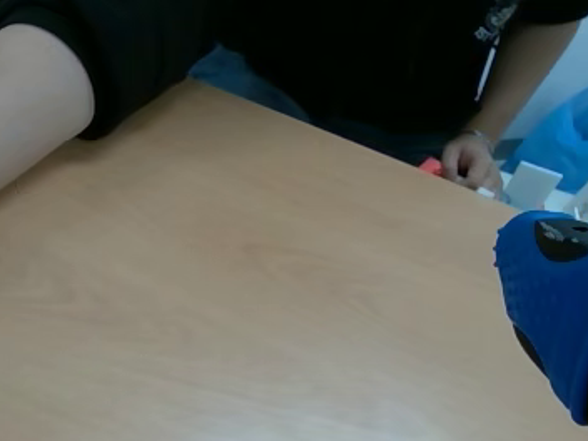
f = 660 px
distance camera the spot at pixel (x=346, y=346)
457 millimeters
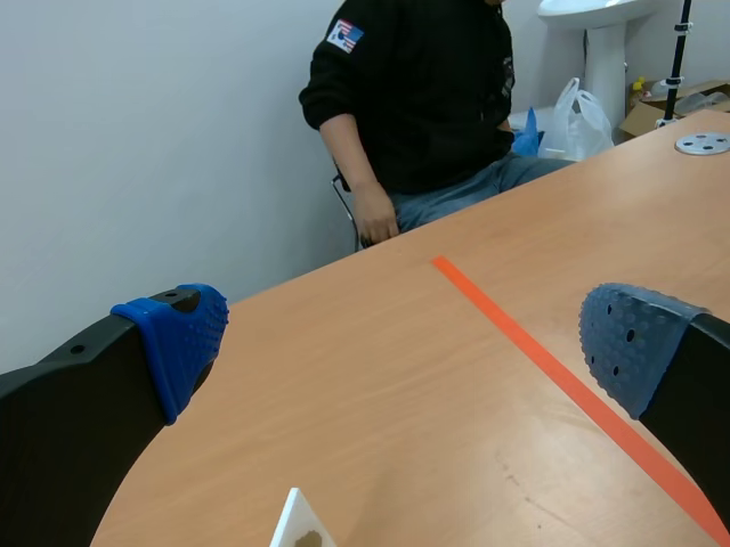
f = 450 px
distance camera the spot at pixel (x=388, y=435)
405 millimeters
